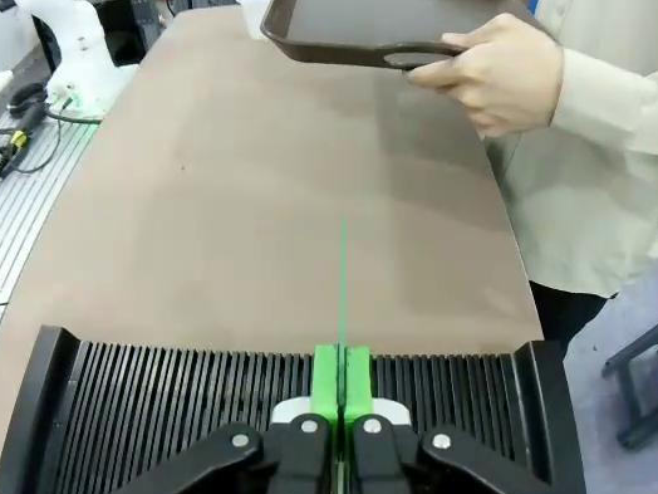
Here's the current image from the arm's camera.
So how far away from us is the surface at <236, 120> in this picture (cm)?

Roughly 64.8 centimeters

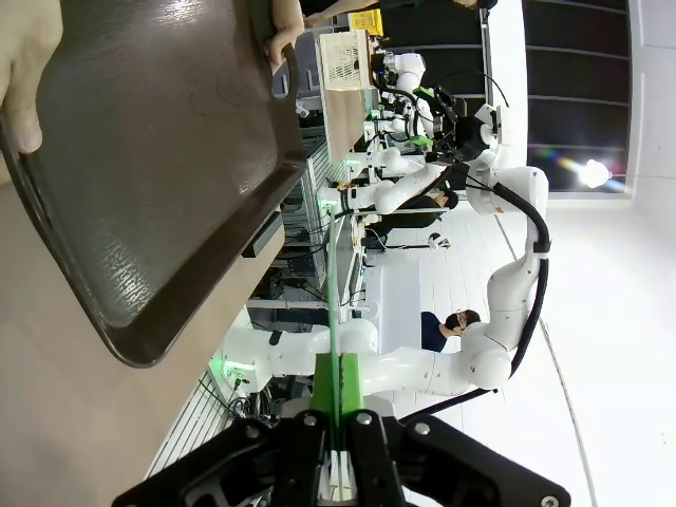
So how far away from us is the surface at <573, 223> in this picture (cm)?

Roughly 425.7 centimeters

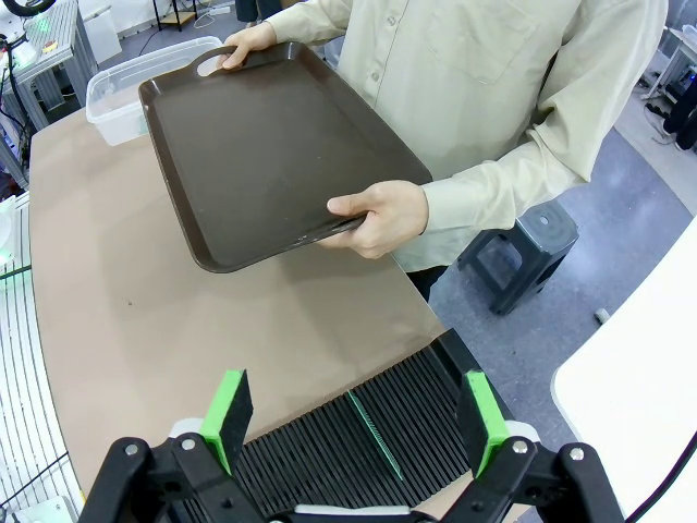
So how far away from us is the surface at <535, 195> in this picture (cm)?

Roughly 44.9 centimeters

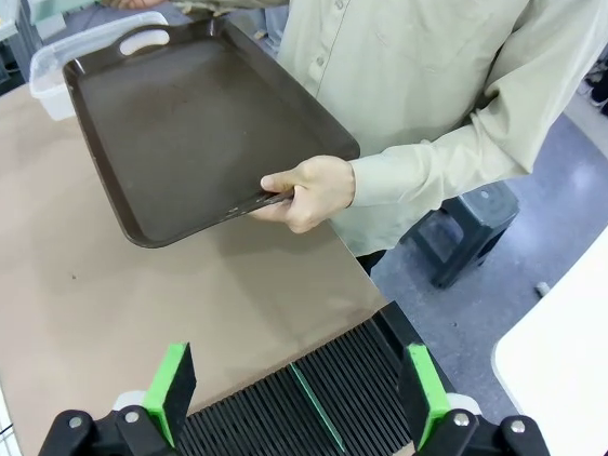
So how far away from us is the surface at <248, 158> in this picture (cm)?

Roughly 46.8 centimeters

